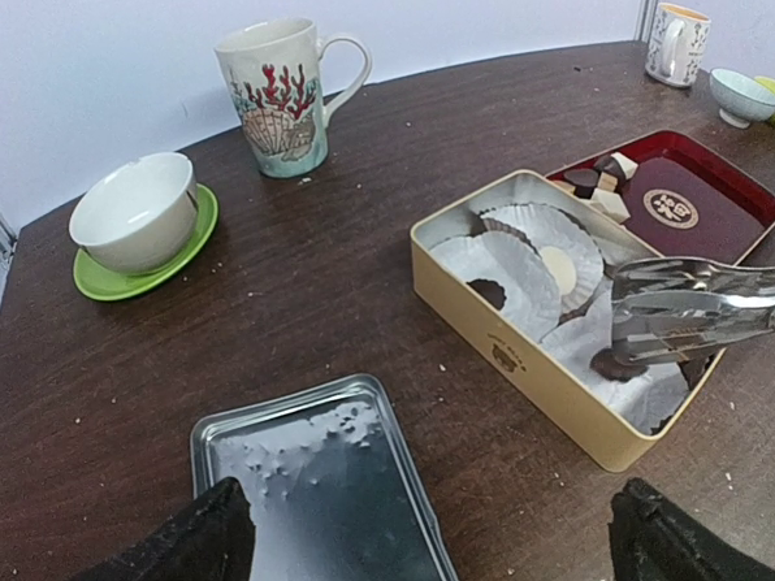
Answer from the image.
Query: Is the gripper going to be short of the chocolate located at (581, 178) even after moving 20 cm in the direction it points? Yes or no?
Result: Yes.
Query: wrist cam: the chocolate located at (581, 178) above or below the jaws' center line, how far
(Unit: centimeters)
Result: 2.3 cm up.
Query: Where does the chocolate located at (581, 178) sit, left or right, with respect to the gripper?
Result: Right.
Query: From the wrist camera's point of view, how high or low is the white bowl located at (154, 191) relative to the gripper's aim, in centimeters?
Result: 2.4 cm up.
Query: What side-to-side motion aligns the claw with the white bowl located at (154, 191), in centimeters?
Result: 25.0 cm left.
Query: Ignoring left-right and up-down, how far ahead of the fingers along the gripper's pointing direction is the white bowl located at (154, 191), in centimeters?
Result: 27.4 cm.
